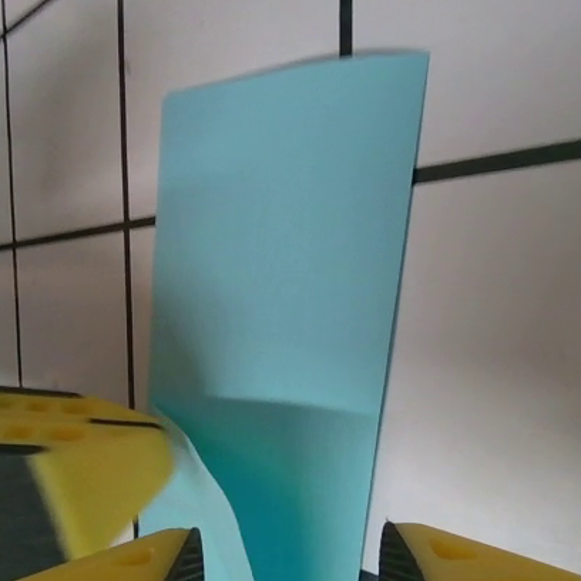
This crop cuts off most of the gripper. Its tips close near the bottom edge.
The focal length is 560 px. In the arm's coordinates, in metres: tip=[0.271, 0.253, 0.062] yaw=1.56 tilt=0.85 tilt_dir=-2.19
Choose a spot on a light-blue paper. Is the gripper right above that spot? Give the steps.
Light-blue paper: at (281, 242)
Going straight down, the gripper lands at: (440, 490)
Error right in the picture ≈ -0.045 m
Error up in the picture ≈ 0.064 m
Picture right, in the arm's axes = (cos(yaw), sin(yaw)) = (cos(1.56), sin(1.56)) = (0.011, 1.000)
Picture up, in the arm's axes = (-sin(yaw), cos(yaw)) = (-1.000, 0.011)
Move = error right × picture right + error up × picture up = -0.045 × (0.011, 1.000) + 0.064 × (-1.000, 0.011) = (-0.064, -0.044) m
Goal = tip + move = (0.271, 0.253) + (-0.064, -0.044) = (0.207, 0.209) m
Distance to move = √((-0.064)² + (-0.044)²) = 0.078 m
Lined up (within 0.02 m)? 0.078 ≥ 0.02, so no
